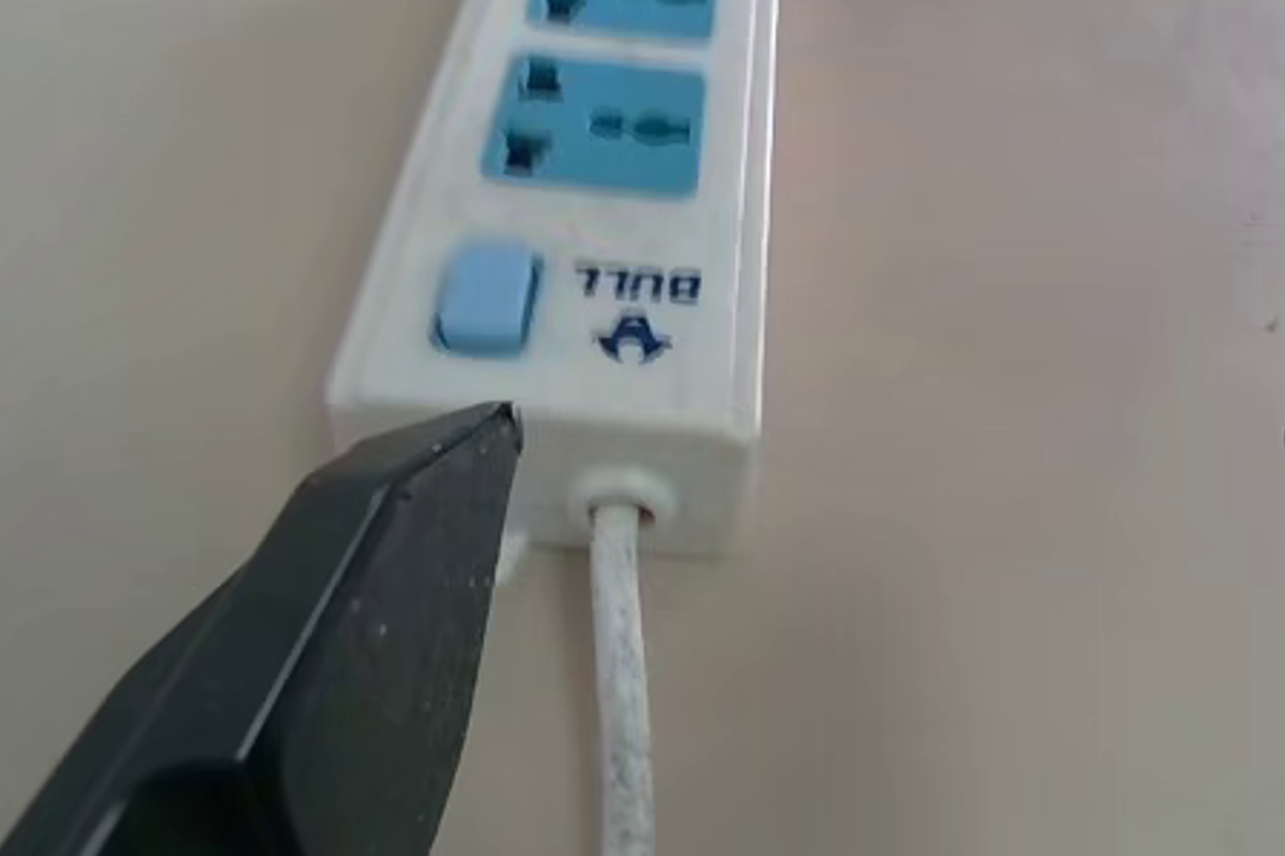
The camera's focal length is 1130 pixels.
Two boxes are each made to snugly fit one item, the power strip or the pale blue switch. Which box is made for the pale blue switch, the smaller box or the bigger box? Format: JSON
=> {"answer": "the smaller box"}
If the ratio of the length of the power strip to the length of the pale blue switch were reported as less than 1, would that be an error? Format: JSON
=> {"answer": "yes"}
